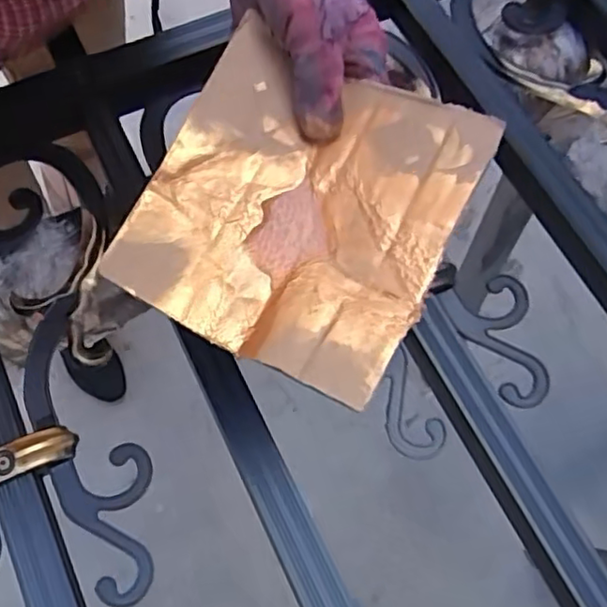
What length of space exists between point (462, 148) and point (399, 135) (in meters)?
0.030

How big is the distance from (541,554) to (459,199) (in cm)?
21.5

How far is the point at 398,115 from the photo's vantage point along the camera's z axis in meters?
0.315

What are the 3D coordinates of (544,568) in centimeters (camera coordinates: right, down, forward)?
(13.3, 14.9, 38.8)

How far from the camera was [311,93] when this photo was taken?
0.311 metres

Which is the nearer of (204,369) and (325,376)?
(325,376)

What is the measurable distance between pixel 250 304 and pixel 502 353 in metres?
0.206

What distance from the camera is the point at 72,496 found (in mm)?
362

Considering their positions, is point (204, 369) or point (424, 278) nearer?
point (424, 278)

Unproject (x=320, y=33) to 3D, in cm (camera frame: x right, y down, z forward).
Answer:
(0.6, -12.6, 30.0)

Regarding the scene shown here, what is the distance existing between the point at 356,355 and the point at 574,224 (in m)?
0.256

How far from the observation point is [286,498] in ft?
1.200

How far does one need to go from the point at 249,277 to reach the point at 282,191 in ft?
0.163

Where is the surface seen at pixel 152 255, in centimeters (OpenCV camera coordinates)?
(-7.1, -2.2, 28.9)

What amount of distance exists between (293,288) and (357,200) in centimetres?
5.5

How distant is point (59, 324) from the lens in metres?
0.397

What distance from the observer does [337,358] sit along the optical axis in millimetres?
276

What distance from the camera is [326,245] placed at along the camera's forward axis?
0.306 meters

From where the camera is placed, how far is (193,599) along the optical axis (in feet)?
3.389

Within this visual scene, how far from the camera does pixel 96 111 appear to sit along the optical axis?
0.443 m
